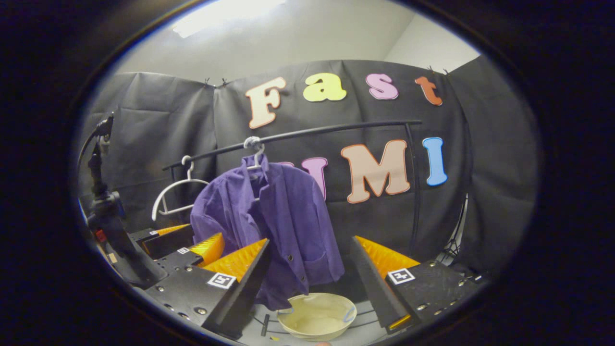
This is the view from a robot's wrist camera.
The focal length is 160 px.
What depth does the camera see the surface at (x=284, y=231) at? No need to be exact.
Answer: roughly 0.39 metres
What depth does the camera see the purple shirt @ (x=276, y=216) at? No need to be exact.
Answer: roughly 0.39 metres
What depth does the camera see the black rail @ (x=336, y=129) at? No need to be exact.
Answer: roughly 0.40 metres
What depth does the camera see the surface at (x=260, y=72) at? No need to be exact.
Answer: roughly 0.81 metres
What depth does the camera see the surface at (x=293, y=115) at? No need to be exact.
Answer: roughly 0.76 metres
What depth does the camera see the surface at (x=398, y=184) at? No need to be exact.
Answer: roughly 0.70 metres
